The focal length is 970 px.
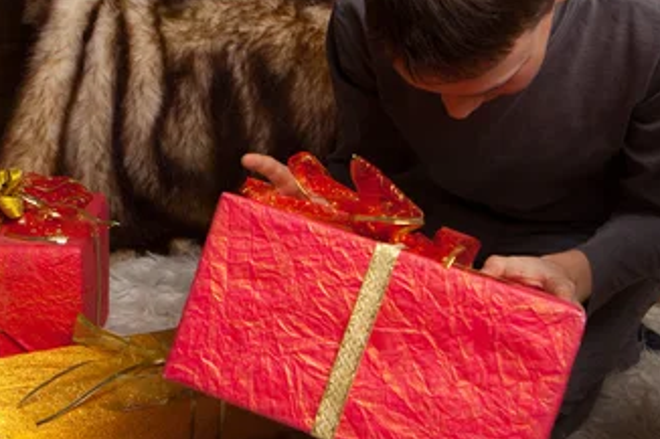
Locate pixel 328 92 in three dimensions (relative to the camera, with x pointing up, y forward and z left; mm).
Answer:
(224, 1702, 2)

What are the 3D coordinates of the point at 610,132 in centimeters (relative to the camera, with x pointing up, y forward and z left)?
(9, 108, -30)

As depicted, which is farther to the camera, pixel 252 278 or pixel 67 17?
pixel 67 17

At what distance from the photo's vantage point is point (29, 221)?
1.22 meters

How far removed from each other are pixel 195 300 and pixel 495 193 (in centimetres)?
51

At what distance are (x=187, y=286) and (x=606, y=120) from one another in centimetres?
74

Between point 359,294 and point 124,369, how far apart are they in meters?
0.40

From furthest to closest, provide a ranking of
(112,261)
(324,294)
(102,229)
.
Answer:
1. (112,261)
2. (102,229)
3. (324,294)

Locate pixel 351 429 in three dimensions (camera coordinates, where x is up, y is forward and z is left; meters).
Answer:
(-0.16, 0.77, -0.02)

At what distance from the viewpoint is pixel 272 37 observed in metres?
1.71

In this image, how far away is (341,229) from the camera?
2.56 ft

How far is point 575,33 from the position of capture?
1034mm

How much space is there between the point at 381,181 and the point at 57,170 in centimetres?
87

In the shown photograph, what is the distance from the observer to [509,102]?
3.46ft

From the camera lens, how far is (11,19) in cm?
220

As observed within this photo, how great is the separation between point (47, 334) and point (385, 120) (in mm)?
511

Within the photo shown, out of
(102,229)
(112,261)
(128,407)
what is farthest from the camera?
(112,261)

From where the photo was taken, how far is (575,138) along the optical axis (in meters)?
1.08

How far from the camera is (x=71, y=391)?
1.04 meters

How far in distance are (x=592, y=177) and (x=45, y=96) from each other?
0.90 meters

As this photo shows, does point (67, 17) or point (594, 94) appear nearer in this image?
point (594, 94)

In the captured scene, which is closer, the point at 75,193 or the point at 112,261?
the point at 75,193

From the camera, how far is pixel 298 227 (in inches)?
30.1
